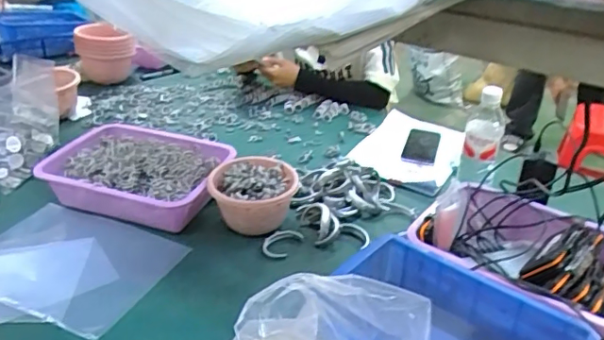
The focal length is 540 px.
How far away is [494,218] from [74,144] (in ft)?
2.496

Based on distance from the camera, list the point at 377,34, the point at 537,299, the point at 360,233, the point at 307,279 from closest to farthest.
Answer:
the point at 377,34 → the point at 307,279 → the point at 537,299 → the point at 360,233

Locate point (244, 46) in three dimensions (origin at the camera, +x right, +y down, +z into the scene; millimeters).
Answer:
(-41, -88, 383)

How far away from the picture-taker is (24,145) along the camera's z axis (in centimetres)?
105.2

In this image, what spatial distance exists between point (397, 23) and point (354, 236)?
1.910 feet

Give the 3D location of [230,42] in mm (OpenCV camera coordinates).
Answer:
(-50, -90, 378)

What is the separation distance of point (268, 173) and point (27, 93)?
21.31 inches

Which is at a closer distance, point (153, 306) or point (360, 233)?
point (153, 306)

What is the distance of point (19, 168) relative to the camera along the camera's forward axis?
1012 millimetres

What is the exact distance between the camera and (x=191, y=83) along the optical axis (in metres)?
1.389

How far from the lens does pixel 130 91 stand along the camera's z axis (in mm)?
1377

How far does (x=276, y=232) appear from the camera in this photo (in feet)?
2.942

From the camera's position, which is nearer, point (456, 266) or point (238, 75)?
point (456, 266)

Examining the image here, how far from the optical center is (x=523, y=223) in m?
0.852

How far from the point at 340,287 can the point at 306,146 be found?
28.70 inches

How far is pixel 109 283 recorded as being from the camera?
789mm

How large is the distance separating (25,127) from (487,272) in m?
0.883

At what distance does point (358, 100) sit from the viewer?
133.2 centimetres

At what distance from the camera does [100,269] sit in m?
0.810

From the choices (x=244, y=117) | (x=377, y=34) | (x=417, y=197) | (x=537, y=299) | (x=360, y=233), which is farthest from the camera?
(x=244, y=117)

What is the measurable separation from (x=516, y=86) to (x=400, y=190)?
5.880 feet

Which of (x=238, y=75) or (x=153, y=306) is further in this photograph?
(x=238, y=75)

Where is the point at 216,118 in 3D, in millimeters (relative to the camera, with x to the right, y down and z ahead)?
(-201, -121, 1267)
